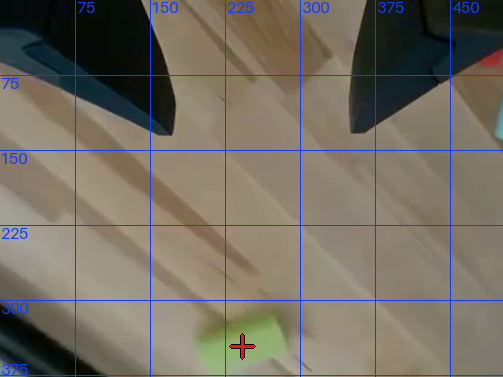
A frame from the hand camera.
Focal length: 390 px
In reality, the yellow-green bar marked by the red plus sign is 3.3 cm wide.
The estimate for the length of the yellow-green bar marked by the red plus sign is 6.4 cm.
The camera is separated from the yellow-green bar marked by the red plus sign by 27.3 cm.
